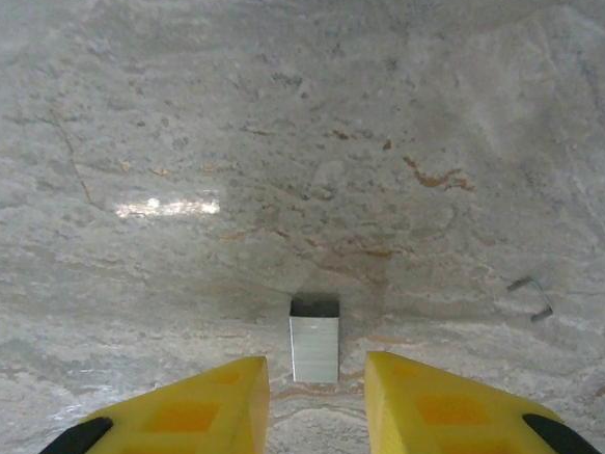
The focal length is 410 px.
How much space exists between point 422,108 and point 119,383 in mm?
117

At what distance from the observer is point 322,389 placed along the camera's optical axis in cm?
12.0

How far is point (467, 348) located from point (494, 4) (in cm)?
8.2

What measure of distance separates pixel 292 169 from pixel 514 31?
1.88 inches

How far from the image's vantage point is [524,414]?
6.3 centimetres

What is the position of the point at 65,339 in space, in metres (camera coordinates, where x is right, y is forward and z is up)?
(-0.068, 0.118, -0.032)

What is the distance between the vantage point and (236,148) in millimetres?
84

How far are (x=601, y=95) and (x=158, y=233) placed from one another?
96mm

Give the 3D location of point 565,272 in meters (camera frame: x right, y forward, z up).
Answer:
(0.061, 0.093, -0.011)

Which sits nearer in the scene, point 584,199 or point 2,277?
point 584,199

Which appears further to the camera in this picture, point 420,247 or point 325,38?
point 420,247

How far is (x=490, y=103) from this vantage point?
7.5 centimetres

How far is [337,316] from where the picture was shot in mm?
104

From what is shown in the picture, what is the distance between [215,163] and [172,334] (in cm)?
5.4

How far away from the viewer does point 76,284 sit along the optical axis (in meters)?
0.11

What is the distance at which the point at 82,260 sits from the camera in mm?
102

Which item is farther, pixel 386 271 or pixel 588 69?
pixel 386 271

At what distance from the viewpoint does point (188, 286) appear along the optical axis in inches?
4.08

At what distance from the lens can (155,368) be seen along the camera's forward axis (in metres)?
0.12

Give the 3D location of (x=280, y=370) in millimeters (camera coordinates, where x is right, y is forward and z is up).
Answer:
(-6, 117, -41)

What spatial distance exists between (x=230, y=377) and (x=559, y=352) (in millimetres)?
86
